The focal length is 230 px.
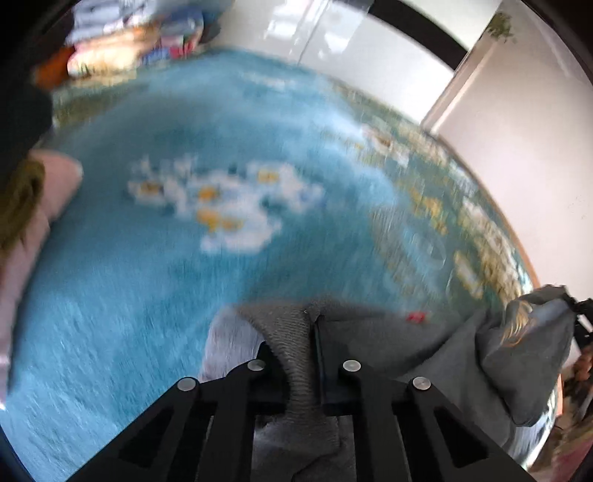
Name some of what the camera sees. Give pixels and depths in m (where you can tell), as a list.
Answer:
- plush blue floral blanket [148,297]: 0.135 m
- grey sweatshirt [437,356]: 0.189 m
- small red tag [416,316]: 0.209 m
- olive knit [19,208]

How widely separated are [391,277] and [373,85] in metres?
1.60

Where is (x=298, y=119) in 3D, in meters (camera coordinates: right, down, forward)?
(-0.003, -0.274, 0.385)

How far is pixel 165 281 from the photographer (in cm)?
14.7

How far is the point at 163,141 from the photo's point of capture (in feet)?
0.76

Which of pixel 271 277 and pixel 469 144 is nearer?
pixel 271 277

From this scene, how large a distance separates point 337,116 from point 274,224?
43.9cm

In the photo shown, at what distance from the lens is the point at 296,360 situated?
0.311 ft

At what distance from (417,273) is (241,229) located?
205 millimetres

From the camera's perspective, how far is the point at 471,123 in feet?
6.07

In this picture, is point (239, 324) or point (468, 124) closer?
point (239, 324)

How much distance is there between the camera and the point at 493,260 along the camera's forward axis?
1.288 ft

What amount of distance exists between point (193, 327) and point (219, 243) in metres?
0.07

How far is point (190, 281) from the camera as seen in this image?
0.509 feet

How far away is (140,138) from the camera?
0.22 meters

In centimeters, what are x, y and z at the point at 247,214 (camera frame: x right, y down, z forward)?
(-5.0, -4.4, 21.0)

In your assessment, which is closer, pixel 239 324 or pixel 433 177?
pixel 239 324

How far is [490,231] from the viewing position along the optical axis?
0.50 metres
